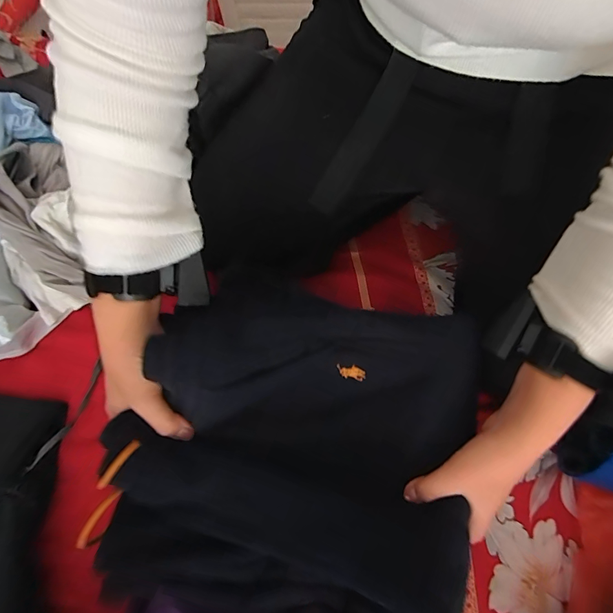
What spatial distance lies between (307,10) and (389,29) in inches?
6.50

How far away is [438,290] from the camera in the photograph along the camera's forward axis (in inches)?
20.80

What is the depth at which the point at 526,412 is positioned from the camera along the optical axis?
27.9 cm

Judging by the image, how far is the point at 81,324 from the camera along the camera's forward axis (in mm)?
535

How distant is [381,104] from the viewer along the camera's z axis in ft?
1.324

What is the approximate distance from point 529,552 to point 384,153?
48.1 centimetres

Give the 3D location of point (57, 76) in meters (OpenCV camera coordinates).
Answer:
(-0.174, -0.163, 0.292)

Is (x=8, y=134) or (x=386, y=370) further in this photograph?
(x=8, y=134)

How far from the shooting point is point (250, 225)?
47.3 centimetres

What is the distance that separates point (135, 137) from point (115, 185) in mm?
40

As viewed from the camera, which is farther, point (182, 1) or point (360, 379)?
point (360, 379)

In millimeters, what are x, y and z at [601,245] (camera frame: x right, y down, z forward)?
(230, -47, 267)

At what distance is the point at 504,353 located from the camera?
1.055 feet

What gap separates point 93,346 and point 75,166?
28.4 centimetres

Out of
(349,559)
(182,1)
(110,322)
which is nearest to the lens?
(182,1)

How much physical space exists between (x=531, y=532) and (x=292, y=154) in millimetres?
526

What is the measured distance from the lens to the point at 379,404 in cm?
34.9

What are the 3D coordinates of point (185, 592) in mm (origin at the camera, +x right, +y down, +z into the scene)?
(-95, 230, 299)

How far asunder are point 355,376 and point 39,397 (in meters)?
0.401

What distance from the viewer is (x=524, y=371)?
0.302 meters

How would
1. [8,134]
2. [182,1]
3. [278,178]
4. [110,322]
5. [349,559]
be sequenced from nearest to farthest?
[182,1], [349,559], [110,322], [278,178], [8,134]

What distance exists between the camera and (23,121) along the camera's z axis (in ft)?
1.864
